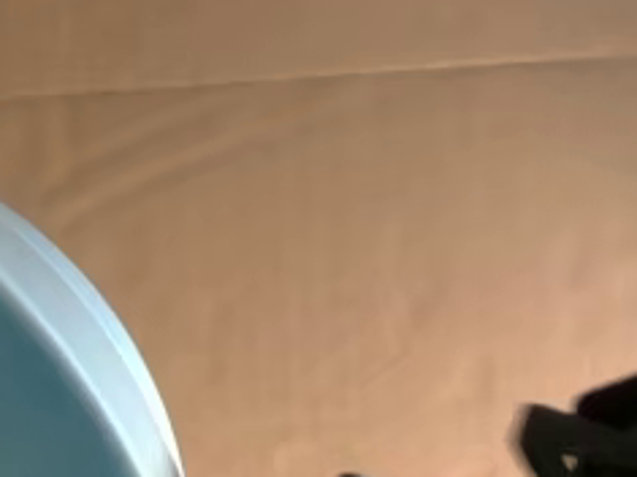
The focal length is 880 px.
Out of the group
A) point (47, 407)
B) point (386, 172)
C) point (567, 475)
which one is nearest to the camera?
point (47, 407)

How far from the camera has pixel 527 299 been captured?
0.77 metres

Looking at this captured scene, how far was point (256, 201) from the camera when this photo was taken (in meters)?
0.70

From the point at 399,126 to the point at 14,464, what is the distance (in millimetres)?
620

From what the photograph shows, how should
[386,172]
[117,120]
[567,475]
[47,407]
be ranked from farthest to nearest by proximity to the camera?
1. [386,172]
2. [117,120]
3. [567,475]
4. [47,407]

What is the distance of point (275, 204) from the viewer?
0.71m

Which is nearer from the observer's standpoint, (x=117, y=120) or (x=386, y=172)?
(x=117, y=120)

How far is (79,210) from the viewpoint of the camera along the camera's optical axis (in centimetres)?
67.7

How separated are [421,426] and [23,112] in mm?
422

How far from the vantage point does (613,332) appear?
790mm

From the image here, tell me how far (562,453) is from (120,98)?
505mm

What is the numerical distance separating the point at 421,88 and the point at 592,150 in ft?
0.50

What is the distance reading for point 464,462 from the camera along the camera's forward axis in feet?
2.58

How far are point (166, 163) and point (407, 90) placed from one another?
0.653ft

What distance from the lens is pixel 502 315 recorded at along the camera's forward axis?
0.77m

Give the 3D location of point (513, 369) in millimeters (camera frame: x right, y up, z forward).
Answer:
(161, -112, 778)

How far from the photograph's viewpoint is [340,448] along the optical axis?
2.501 ft

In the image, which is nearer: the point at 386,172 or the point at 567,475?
the point at 567,475

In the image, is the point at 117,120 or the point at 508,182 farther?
the point at 508,182

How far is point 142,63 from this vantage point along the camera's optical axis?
26.15 inches

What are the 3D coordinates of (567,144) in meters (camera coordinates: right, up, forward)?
(0.198, 0.076, 0.748)

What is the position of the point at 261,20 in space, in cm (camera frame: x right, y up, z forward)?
(-4.6, 16.8, 67.8)

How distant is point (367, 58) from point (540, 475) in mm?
505
